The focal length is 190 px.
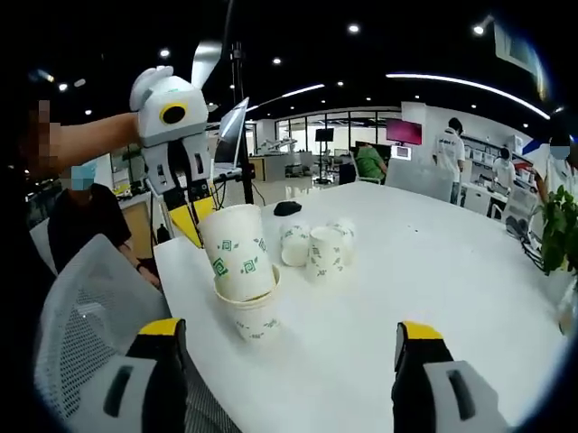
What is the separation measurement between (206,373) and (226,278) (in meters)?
0.131

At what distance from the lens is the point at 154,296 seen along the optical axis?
26.4 centimetres

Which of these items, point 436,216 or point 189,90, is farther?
point 436,216

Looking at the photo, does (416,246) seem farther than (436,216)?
No

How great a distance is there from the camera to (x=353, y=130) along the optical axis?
456.0 cm

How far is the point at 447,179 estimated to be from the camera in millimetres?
760

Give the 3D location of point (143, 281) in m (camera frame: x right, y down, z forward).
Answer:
(-0.262, 0.089, 0.257)

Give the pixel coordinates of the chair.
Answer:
[81,298]

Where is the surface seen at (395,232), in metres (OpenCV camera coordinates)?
(0.302, 0.000, 0.487)

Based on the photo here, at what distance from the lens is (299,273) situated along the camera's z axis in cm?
34.8

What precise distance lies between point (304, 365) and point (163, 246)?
0.482m

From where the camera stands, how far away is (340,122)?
15.224ft

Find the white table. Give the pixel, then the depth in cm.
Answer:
(433,298), 25.1 cm

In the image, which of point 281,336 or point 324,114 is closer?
point 281,336

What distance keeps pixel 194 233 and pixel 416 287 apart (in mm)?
363

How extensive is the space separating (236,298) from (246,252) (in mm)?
50

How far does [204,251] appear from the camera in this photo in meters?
0.431

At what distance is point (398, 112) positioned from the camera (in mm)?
3592

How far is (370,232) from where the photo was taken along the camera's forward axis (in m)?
0.492
